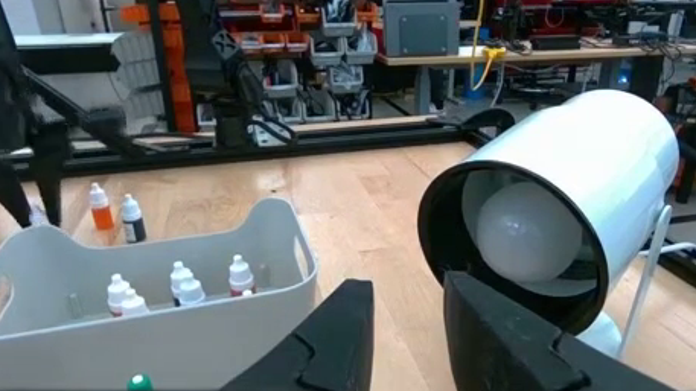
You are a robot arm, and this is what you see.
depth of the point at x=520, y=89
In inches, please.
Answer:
Around 132.0 in
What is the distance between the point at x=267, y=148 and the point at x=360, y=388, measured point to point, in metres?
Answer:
Around 0.673 m
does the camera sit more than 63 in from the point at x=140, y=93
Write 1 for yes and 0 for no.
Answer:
1
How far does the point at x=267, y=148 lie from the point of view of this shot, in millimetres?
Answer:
Around 726 mm
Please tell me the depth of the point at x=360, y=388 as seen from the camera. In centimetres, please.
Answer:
Around 7.1 cm
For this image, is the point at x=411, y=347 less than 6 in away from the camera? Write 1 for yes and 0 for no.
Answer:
0
